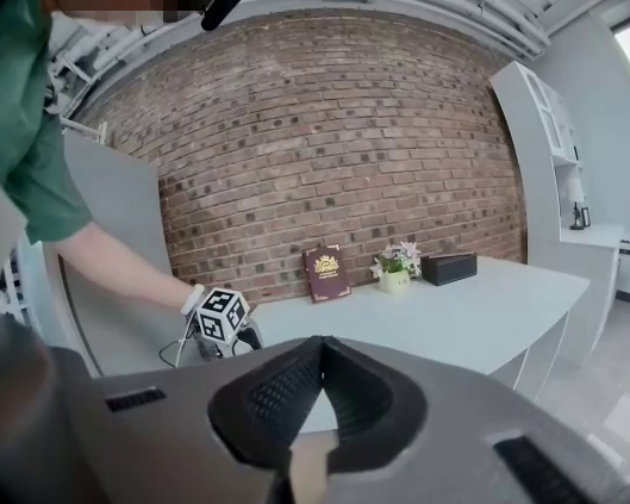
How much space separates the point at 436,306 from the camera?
0.477 metres

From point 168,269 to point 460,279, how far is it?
126.4 centimetres

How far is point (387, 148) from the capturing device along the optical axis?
29.37 inches

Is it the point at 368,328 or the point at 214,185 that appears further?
the point at 214,185

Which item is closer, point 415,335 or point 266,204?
point 415,335

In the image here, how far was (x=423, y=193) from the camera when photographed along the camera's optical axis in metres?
0.775

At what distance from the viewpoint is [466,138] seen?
0.733 m

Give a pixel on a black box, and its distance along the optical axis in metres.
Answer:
[450, 267], 0.584 metres

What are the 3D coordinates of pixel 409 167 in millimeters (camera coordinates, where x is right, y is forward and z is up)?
(455, 758, 411)

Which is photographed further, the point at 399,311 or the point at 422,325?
the point at 399,311

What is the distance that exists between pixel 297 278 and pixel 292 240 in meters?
0.176

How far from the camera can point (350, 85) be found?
699mm

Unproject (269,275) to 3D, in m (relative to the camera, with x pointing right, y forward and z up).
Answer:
(-0.209, 0.814, -0.110)

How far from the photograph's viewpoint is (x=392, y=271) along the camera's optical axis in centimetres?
65.5

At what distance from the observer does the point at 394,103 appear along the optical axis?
71.2cm

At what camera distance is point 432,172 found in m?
0.761

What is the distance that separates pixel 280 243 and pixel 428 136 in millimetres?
933

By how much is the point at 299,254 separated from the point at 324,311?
0.286 metres
